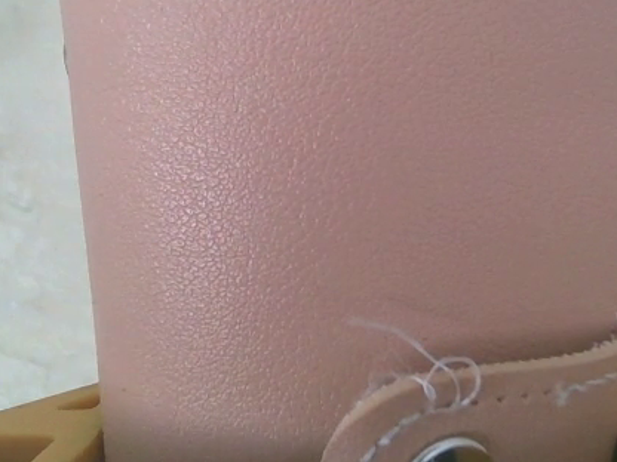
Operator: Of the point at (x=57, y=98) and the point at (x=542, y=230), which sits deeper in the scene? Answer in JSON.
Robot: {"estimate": "point at (x=57, y=98)"}
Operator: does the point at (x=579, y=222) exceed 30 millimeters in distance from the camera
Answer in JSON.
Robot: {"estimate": true}
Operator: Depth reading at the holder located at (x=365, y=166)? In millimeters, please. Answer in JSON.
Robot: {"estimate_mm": 58}
